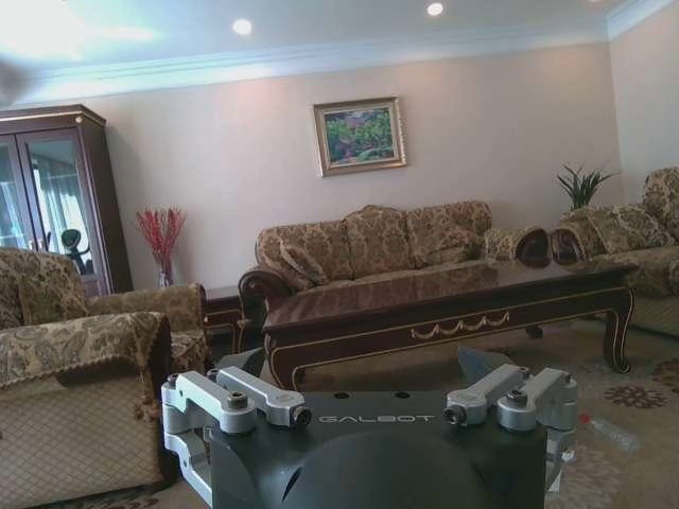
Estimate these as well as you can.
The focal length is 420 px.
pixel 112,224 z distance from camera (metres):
3.36
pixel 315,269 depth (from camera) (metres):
3.02
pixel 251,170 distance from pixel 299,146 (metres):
0.47
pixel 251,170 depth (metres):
3.66
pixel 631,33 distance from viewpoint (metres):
3.75
